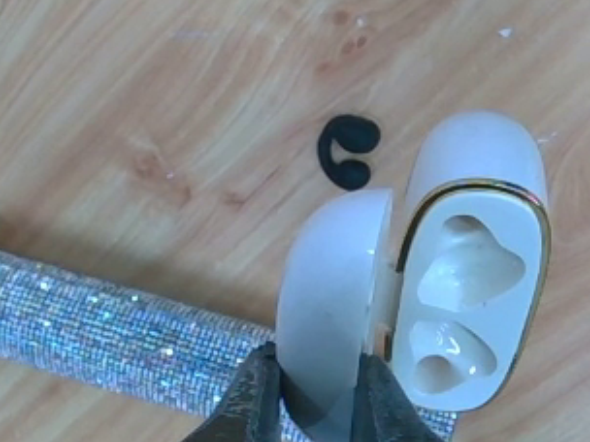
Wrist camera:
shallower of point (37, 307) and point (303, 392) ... point (303, 392)
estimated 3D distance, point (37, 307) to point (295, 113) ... 4.6 inches
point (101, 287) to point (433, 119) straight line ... 5.3 inches
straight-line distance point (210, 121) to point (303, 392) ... 8.0 inches
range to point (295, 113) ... 12.4 inches
